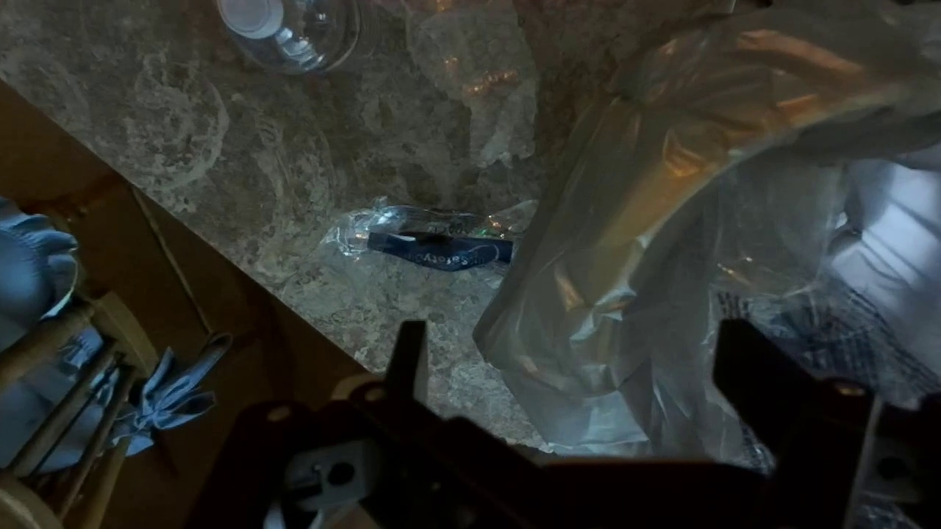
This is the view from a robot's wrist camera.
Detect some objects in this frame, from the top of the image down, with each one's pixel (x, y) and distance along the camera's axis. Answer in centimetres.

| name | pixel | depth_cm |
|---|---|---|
| clear plastic bottle | [292, 37] | 27.4 |
| crumpled plastic wrapper | [478, 53] | 38.4 |
| crumpled plastic wrapper | [712, 181] | 19.6 |
| crumpled plastic wrapper | [351, 232] | 44.3 |
| clear plastic bag | [444, 240] | 45.0 |
| wooden chair | [78, 497] | 66.1 |

